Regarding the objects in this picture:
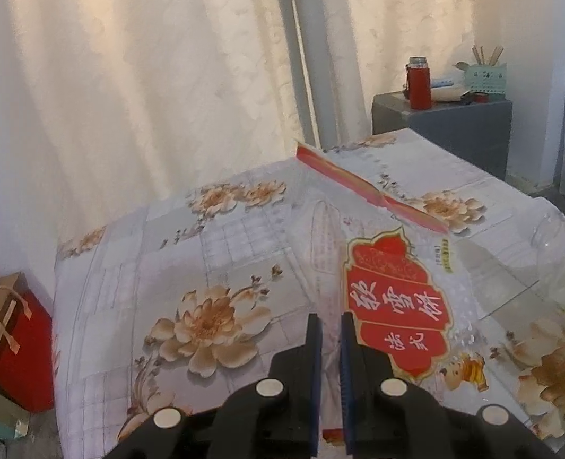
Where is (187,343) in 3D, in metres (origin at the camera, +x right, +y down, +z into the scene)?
(-0.096, 0.109, 0.297)

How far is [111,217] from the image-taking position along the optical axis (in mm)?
1129

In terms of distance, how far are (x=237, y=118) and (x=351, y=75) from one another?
16.54 inches

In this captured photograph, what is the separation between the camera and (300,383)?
0.08 meters

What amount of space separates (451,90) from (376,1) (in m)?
0.45

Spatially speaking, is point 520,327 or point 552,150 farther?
point 552,150

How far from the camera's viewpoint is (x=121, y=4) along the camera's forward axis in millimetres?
779

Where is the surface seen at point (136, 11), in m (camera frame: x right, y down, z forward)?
(-0.491, -0.698, 0.805)

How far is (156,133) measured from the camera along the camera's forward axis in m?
1.03

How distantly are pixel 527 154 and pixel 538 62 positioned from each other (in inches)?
16.96

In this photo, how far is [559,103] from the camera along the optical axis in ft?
3.05

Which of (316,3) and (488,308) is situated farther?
(316,3)

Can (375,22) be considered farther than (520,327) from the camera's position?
Yes

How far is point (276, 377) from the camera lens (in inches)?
3.26

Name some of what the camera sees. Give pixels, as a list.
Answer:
- clear red-labelled snack wrapper (392, 298)

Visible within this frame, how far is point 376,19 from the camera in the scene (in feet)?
3.32

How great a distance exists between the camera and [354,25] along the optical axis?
990 millimetres

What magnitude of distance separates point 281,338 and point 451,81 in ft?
4.04
